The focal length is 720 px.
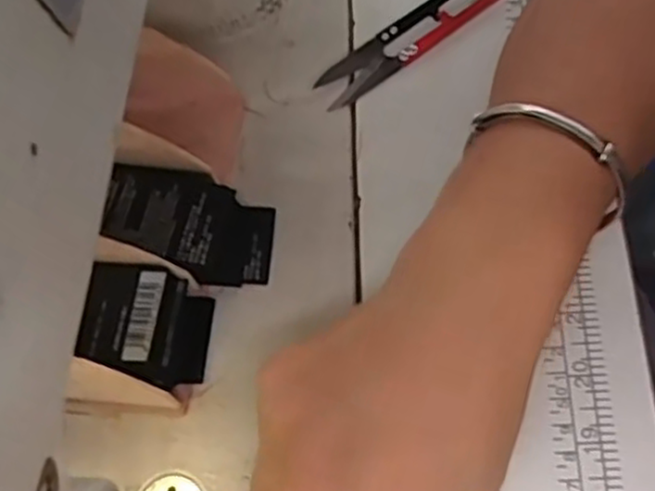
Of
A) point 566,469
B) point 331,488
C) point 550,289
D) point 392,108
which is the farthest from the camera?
point 392,108

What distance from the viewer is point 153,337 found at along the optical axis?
0.26m

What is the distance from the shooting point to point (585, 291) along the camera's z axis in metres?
0.29

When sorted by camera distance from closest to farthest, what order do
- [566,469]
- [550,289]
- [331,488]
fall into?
[331,488] < [550,289] < [566,469]

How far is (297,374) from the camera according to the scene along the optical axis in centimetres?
22.9

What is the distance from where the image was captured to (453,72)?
0.33 metres

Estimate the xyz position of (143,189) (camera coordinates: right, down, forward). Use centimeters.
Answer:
(-7.3, -2.2, 29.1)

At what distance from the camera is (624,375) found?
0.895 ft

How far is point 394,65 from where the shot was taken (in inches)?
13.07

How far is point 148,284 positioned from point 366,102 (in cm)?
12.8

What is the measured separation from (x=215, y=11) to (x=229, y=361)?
0.524 feet

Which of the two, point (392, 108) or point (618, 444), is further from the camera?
point (392, 108)

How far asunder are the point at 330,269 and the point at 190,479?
0.10 m

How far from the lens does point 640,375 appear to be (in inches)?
10.69

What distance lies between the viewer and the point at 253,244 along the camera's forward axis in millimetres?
309

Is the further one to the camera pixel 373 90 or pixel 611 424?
pixel 373 90

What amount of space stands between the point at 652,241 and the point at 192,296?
0.40 meters

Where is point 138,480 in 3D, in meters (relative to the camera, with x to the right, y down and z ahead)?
(-0.071, 0.089, 0.278)

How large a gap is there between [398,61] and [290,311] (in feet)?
0.42

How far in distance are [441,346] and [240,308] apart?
4.23 inches

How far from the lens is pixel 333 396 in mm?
219

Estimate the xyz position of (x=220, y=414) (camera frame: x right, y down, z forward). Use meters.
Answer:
(-0.042, 0.066, 0.284)

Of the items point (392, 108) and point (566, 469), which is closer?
point (566, 469)
